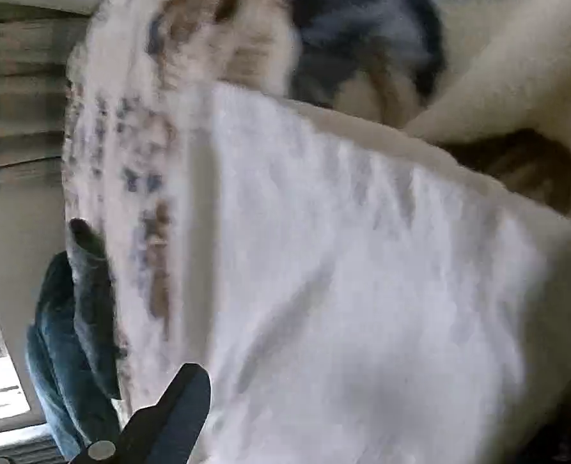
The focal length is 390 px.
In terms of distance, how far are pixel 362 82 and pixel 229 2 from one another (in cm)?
13.2

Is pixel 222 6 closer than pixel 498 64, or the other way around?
pixel 498 64

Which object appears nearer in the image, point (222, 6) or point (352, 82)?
point (352, 82)

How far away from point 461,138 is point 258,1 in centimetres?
14.5

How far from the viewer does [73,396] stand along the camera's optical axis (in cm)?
119.5

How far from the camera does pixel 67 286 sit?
159.3 cm

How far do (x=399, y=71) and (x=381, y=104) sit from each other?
0.046ft

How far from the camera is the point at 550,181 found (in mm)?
84

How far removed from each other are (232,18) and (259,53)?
4.5cm

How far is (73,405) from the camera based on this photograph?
1.184m

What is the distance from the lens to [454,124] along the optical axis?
10.7 centimetres

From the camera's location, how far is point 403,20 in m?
0.118

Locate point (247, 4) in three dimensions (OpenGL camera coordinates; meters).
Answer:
(-0.025, 0.129, -0.197)

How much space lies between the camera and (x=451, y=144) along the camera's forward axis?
108 mm

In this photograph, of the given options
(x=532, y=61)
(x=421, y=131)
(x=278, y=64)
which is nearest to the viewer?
(x=532, y=61)

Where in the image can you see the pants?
(364, 343)

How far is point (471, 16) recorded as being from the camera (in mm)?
97

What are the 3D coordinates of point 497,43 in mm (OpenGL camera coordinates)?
(58, 55, -90)
